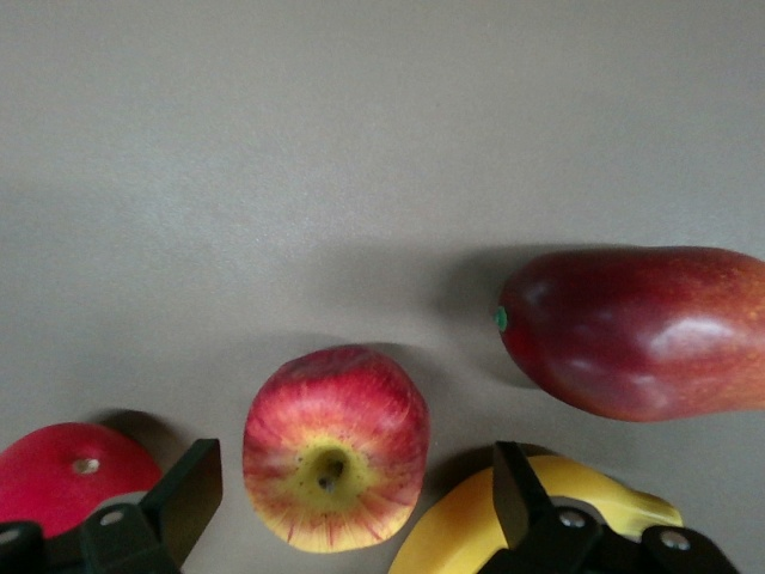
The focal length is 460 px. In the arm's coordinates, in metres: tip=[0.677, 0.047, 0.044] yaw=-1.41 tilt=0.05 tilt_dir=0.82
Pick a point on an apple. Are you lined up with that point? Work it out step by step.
Apple: at (336, 446)
Where the gripper would land: (357, 467)
Offset right in the image ≈ -0.005 m
Offset up in the image ≈ 0.013 m
Image right, in the arm's axes = (cos(yaw), sin(yaw)) = (cos(-1.41), sin(-1.41)) = (0.160, -0.987)
Image up, in the arm's axes = (-sin(yaw), cos(yaw)) = (0.987, 0.160)
Move = offset right · image right + offset up · image up = -0.005 · (0.160, -0.987) + 0.013 · (0.987, 0.160) = (0.012, 0.007) m
Target = tip + move = (0.677, 0.047) + (0.012, 0.007) = (0.689, 0.054) m
Distance to move = √(0.012² + 0.007²) = 0.014 m
Lined up (within 0.02 m)? 0.014 < 0.02, so yes
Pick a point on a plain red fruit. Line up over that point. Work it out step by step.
Plain red fruit: at (71, 472)
Where the gripper would land: (357, 467)
Offset right in the image ≈ -0.106 m
Offset up in the image ≈ -0.001 m
Image right, in the arm's axes = (cos(yaw), sin(yaw)) = (cos(-1.41), sin(-1.41)) = (0.160, -0.987)
Image up, in the arm's axes = (-sin(yaw), cos(yaw)) = (0.987, 0.160)
Move = offset right · image right + offset up · image up = -0.106 · (0.160, -0.987) + (-0.001) · (0.987, 0.160) = (-0.018, 0.104) m
Target = tip + move = (0.677, 0.047) + (-0.018, 0.104) = (0.659, 0.151) m
Distance to move = √((-0.018)² + 0.104²) = 0.106 m
Lined up already (within 0.02 m)? 0.106 ≥ 0.02, so no
